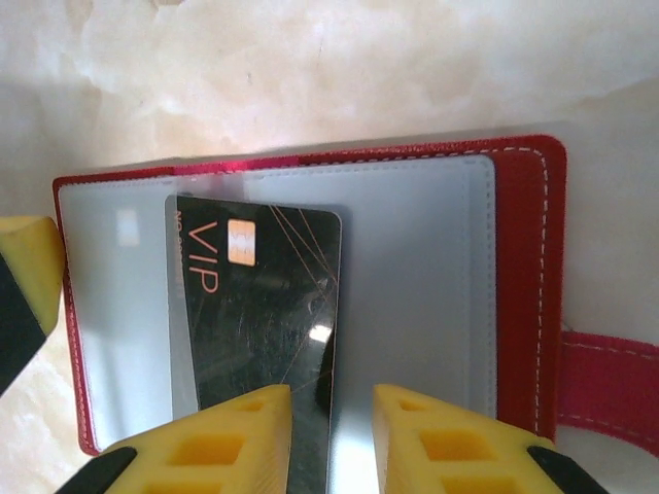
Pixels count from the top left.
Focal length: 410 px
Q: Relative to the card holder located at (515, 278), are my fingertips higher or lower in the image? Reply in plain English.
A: In the image, the fingertips appear lower than the card holder located at (515, 278).
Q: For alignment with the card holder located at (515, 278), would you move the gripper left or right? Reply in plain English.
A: Right.
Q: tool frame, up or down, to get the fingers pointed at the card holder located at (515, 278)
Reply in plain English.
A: The gripper should go up.
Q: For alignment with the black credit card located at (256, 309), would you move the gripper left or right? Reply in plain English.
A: Left.
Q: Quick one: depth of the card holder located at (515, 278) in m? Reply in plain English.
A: Looks like 0.086 m.
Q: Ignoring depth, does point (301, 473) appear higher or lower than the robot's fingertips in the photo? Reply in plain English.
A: In the photo, point (301, 473) appears lower than the robot's fingertips.
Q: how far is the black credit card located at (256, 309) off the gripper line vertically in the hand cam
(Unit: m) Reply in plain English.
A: Moving 0.013 m up aligns it.
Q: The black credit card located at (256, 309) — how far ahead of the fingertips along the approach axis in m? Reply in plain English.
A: Approx. 0.020 m.
